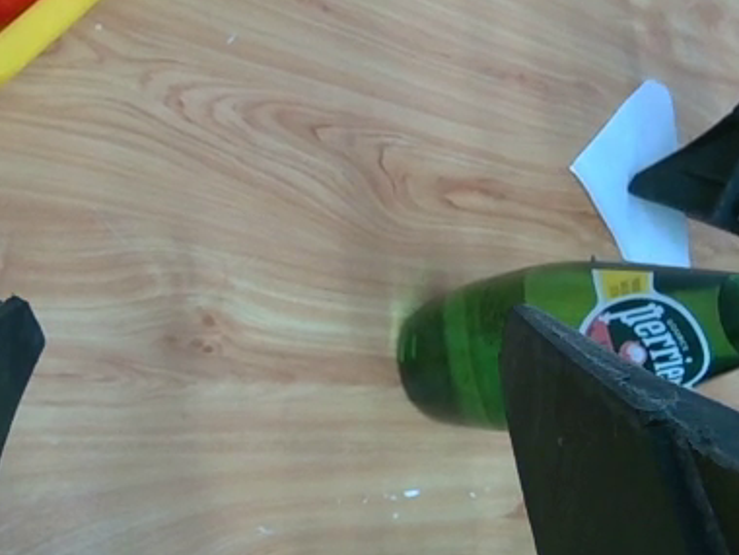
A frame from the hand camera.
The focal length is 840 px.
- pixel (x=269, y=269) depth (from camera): 0.361 m
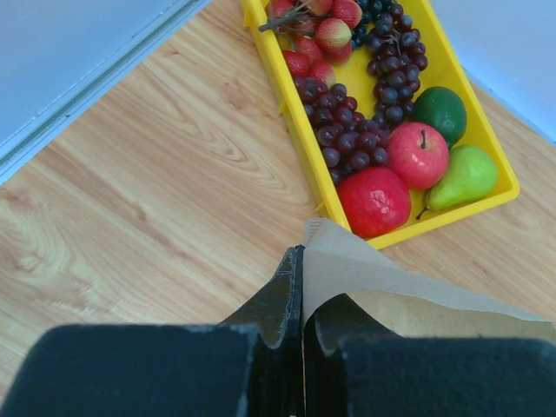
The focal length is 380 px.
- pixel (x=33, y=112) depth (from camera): 0.390 m
